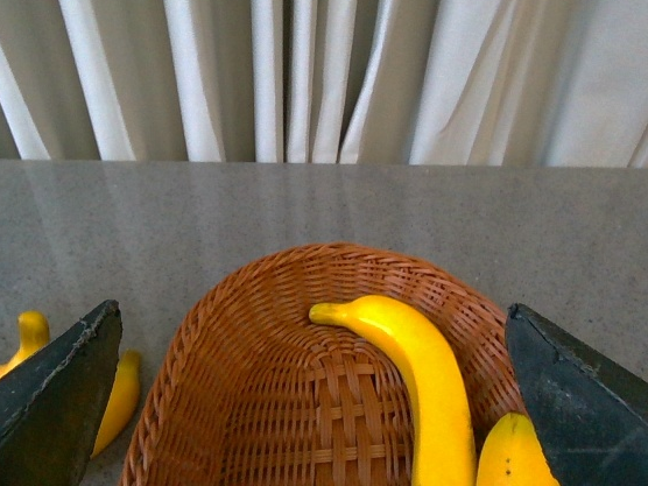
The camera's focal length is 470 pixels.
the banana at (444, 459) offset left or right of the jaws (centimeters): right by 9
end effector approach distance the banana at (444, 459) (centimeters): 8
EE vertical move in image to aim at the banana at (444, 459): down
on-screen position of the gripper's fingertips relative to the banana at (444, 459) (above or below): above
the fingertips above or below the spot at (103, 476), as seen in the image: above
